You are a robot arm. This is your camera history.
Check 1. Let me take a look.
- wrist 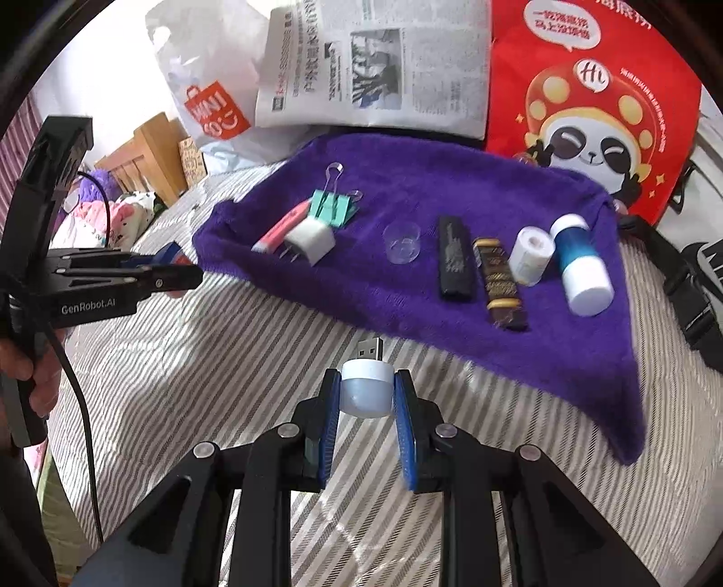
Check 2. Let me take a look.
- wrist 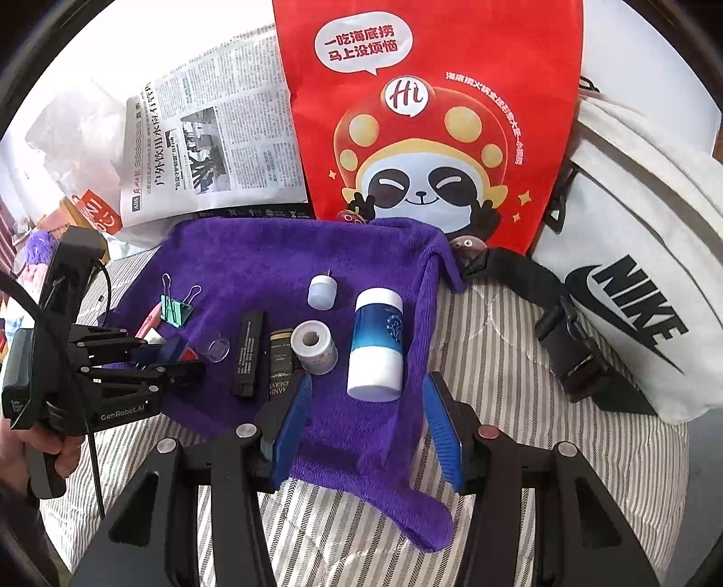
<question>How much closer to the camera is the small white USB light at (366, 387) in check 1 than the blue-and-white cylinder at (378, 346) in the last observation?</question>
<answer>0.066 meters</answer>
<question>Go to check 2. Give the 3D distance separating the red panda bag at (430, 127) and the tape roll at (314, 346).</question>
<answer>around 0.182 meters</answer>
